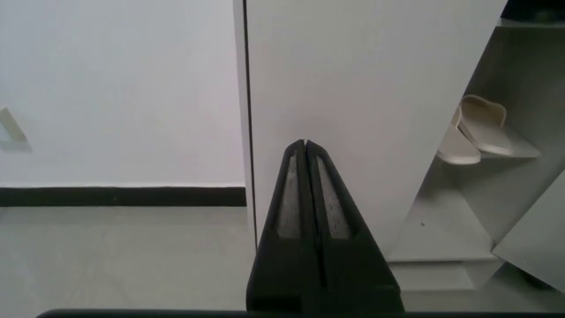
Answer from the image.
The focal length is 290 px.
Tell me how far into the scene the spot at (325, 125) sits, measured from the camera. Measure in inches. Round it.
13 inches or so.
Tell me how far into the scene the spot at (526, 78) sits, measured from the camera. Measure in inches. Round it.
19 inches or so.
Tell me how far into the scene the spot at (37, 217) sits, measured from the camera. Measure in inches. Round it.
30 inches or so.
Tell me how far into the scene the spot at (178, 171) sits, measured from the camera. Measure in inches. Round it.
28 inches or so.
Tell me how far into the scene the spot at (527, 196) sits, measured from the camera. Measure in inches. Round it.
19 inches or so.
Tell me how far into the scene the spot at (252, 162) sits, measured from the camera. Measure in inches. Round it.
14 inches or so.
